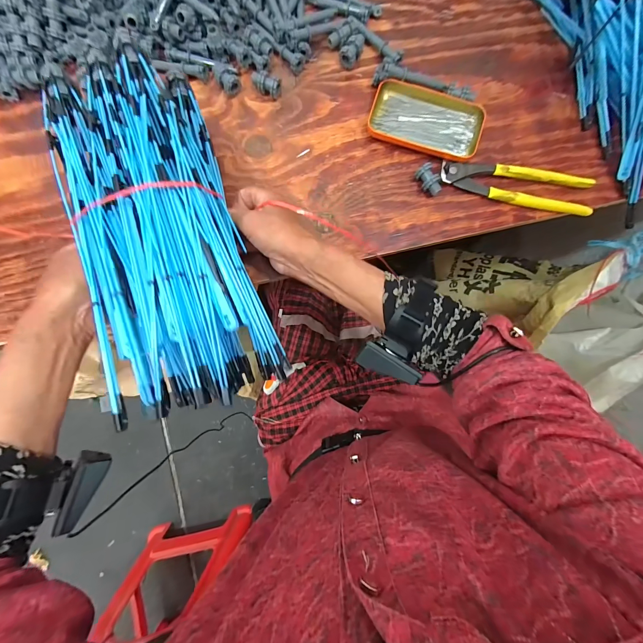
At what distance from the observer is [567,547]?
0.496ft

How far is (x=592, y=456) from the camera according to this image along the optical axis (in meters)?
0.179

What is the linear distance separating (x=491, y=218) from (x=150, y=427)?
1.264 metres

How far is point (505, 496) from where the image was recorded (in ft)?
0.634

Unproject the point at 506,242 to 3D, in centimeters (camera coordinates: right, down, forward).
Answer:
(66.5, -28.3, 105.2)

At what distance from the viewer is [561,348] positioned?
0.627m

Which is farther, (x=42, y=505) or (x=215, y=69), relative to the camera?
(x=215, y=69)

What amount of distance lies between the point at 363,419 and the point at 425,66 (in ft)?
1.717

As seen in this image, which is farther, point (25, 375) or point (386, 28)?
point (386, 28)

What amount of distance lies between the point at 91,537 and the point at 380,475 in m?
1.528

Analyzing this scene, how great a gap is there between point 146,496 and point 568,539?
4.835 ft

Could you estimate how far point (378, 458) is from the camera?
0.910ft

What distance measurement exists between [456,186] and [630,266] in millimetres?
384

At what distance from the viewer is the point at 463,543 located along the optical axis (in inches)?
6.48

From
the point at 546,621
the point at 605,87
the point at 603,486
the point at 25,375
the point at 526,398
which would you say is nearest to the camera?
the point at 546,621

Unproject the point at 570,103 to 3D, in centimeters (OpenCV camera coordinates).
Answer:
(35.2, -30.7, 41.3)

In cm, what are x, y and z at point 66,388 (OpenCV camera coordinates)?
(-24.8, 6.5, 28.5)

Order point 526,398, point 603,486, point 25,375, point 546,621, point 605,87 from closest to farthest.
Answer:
1. point 546,621
2. point 603,486
3. point 526,398
4. point 25,375
5. point 605,87

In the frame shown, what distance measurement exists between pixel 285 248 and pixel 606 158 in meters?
0.466

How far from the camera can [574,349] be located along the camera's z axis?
60.2 centimetres

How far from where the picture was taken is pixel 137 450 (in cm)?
108.5

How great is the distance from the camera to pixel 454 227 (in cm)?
39.5

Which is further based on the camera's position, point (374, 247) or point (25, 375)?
point (374, 247)
